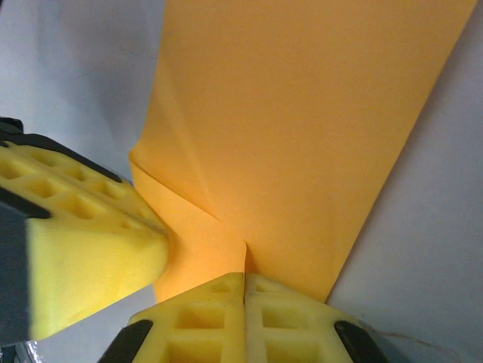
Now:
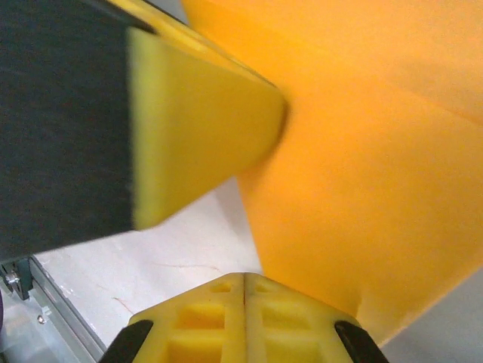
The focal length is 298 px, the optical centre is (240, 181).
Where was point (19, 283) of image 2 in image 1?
[1, 359]
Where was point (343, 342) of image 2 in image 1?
on the gripper
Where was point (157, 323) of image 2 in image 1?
on the gripper
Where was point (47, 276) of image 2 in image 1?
[29, 353]
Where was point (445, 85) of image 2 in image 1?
[264, 250]
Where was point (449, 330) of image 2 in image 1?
out of view
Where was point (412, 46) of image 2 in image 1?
[248, 224]
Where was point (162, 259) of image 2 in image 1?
hidden
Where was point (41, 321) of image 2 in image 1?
out of view
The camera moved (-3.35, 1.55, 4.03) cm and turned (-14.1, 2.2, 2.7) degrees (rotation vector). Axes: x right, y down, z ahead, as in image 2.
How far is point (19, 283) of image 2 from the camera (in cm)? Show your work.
Same point in image 1: (1, 359)
Lens distortion: small
Without the rotation = (1, 359) rotated by (14.1, -2.2, -2.7) degrees = (16, 284)
Shift in x = 16 - 19 = -3 px, too small to triangulate
Estimated depth ≈ 29.7 cm
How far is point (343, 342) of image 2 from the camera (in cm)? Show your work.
Same point in image 1: it moves with the camera, so can't triangulate
Estimated depth ≈ 5.7 cm
